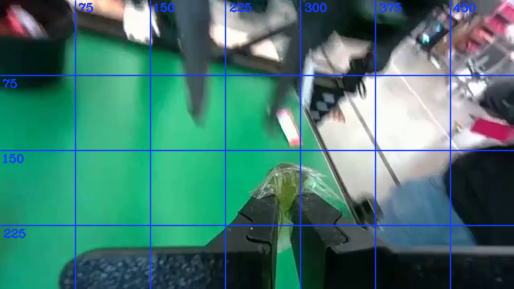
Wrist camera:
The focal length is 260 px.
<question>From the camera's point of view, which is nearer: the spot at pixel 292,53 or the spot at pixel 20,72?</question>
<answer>spot at pixel 292,53</answer>
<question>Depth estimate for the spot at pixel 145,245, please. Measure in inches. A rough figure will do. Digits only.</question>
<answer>13</answer>
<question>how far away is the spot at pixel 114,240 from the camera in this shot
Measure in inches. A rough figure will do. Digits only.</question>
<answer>13</answer>
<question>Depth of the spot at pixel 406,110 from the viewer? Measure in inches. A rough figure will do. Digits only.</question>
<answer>130</answer>
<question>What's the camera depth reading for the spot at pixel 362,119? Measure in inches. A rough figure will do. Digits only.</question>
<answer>104</answer>
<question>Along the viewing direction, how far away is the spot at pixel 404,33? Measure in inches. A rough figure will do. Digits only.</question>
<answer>6</answer>
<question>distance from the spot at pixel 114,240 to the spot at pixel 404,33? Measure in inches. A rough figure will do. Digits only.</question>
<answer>15</answer>
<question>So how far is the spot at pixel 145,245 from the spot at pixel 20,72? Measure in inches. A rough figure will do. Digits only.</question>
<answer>12</answer>
